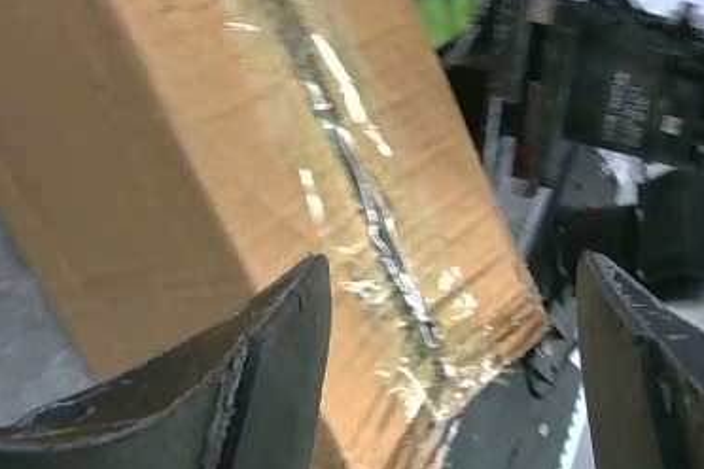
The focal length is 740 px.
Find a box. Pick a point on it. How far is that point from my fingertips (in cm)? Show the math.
Where the fingertips would meet: at (450, 274), depth: about 14.9 cm
Box: at (226, 101), depth: about 21.4 cm
Ahead = object depth - fingertip depth = 21.4 - 14.9 = 6.5 cm
Right of the fingertips: about -6.6 cm
Down from the fingertips: about -4.2 cm
Distance = sqrt(ahead^2 + right^2 + down^2) = sqrt(6.5^2 + (-6.6)^2 + (-4.2)^2) = 10.2 cm
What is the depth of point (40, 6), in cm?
20.9
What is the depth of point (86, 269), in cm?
26.3
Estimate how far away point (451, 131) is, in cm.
28.8
